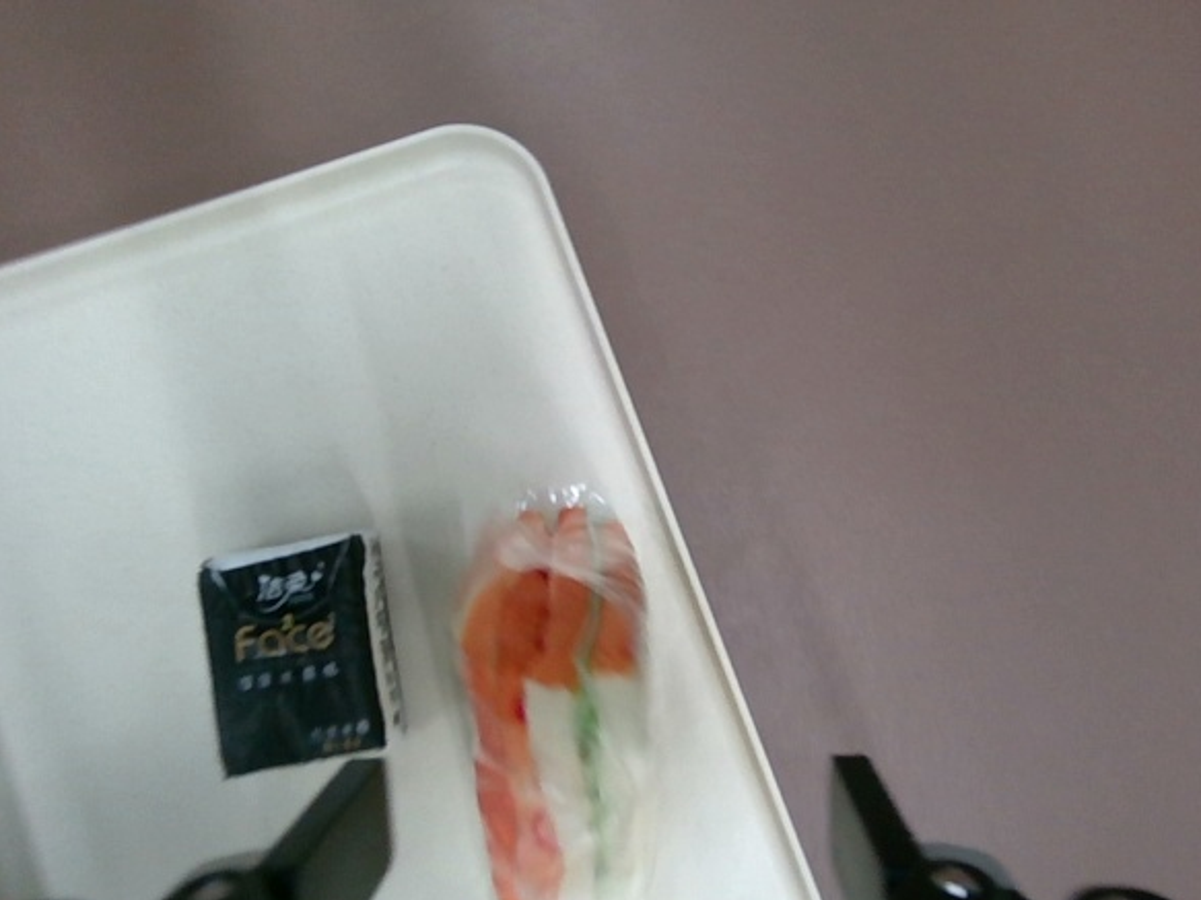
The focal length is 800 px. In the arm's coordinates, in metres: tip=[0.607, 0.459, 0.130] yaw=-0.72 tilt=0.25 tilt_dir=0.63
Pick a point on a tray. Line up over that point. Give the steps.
Tray: pixel (202, 369)
Where the gripper would land: (619, 721)
Offset right in the image: about -0.158 m
Offset up in the image: about 0.119 m
Image right, in the arm's axes = (cos(yaw), sin(yaw)) = (cos(-0.72), sin(-0.72)) = (0.752, -0.659)
Image up, in the arm's axes = (-sin(yaw), cos(yaw)) = (0.659, 0.752)
Move = offset right * image right + offset up * image up = -0.158 * (0.752, -0.659) + 0.119 * (0.659, 0.752) = (-0.040, 0.194) m
New position = tip + move = (0.607, 0.459) + (-0.040, 0.194) = (0.567, 0.653) m
Distance to move = sqrt((-0.040)^2 + 0.194^2) = 0.198 m
Lined up already (within 0.02 m)? 0.198 >= 0.02, so no
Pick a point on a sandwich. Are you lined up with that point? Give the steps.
Sandwich: pixel (553, 719)
Where the gripper would land: (619, 721)
Offset right in the image: about -0.016 m
Offset up in the image: about 0.002 m
Image right, in the arm's axes = (cos(yaw), sin(yaw)) = (cos(-0.72), sin(-0.72)) = (0.752, -0.659)
Image up, in the arm's axes = (-sin(yaw), cos(yaw)) = (0.659, 0.752)
Move = offset right * image right + offset up * image up = -0.016 * (0.752, -0.659) + 0.002 * (0.659, 0.752) = (-0.011, 0.012) m
New position = tip + move = (0.607, 0.459) + (-0.011, 0.012) = (0.596, 0.471) m
Distance to move = sqrt((-0.011)^2 + 0.012^2) = 0.016 m
Lined up (within 0.02 m)? 0.016 < 0.02, so yes
